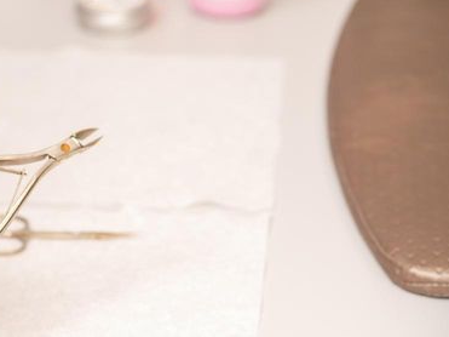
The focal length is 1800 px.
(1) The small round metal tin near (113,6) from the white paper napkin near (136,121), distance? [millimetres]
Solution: 169 mm
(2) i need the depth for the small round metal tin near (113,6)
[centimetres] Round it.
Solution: 168 cm
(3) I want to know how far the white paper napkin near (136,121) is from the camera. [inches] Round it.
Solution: 61 in
